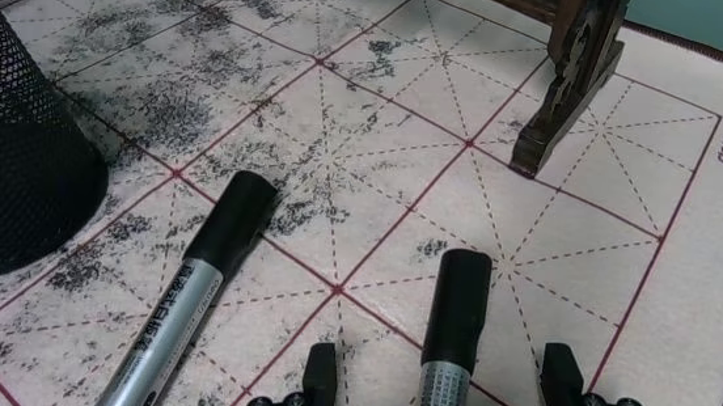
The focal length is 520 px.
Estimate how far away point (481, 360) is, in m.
0.189
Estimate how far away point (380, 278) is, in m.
0.210
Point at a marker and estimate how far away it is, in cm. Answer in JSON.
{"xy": [225, 239], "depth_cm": 20.2}
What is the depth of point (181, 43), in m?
0.297
